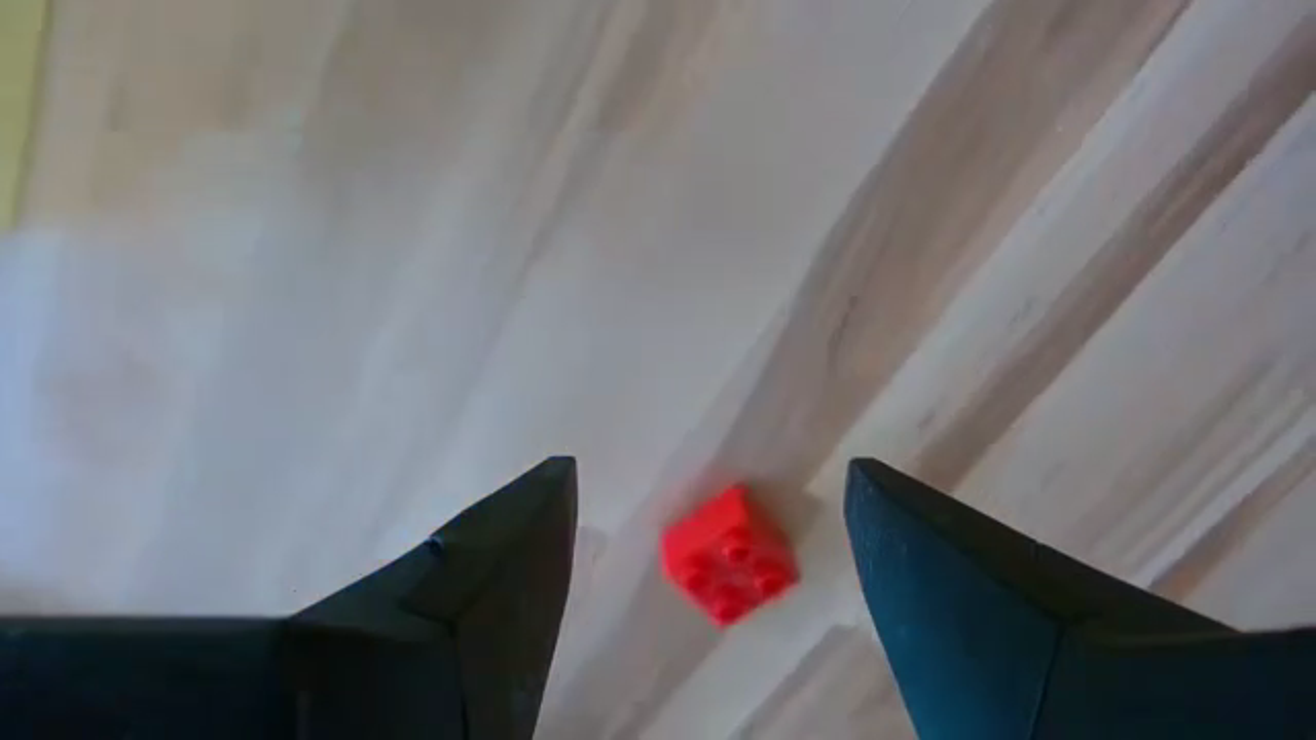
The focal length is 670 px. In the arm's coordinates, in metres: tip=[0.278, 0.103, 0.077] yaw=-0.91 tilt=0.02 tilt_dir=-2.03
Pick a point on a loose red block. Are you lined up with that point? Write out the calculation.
Loose red block: pixel (728, 551)
Going straight down, the gripper lands at: (696, 330)
Offset right in the image ≈ 0.009 m
Offset up in the image ≈ -0.064 m
Image right, in the arm's axes = (cos(yaw), sin(yaw)) = (cos(-0.91), sin(-0.91)) = (0.614, -0.790)
Image up, in the arm's axes = (-sin(yaw), cos(yaw)) = (0.790, 0.614)
Move = offset right · image right + offset up · image up = 0.009 · (0.614, -0.790) + (-0.064) · (0.790, 0.614) = (-0.045, -0.046) m
Goal = tip + move = (0.278, 0.103) + (-0.045, -0.046) = (0.233, 0.057) m
Length of the move = √((-0.045)² + (-0.046)²) = 0.064 m
Lined up (within 0.02 m)? 0.064 ≥ 0.02, so no
